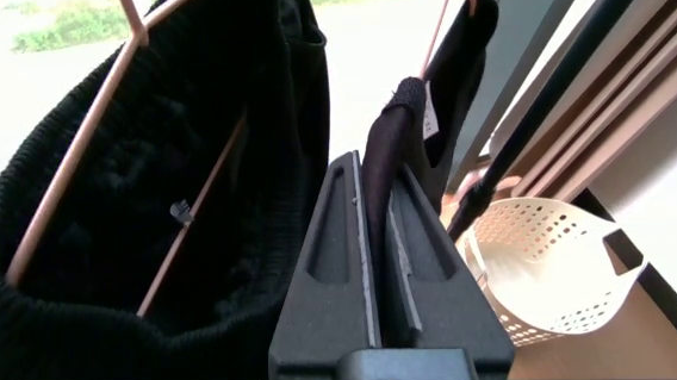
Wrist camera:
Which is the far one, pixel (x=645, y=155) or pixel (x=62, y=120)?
Of the pair pixel (x=645, y=155) and pixel (x=62, y=120), the one farther out is pixel (x=645, y=155).
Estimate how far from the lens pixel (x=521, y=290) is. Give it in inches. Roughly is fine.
From where the picture was taken, pixel (x=521, y=290) is about 44 in away.
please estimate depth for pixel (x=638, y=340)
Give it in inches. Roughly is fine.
The z-distance from the camera to pixel (x=638, y=340) is 48 in.
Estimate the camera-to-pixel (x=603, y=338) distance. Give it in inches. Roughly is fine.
Measured from the camera, pixel (x=603, y=338) is 48 in away.
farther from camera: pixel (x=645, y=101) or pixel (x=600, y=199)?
Measured from the camera, the farther of pixel (x=645, y=101) and pixel (x=600, y=199) is pixel (x=600, y=199).
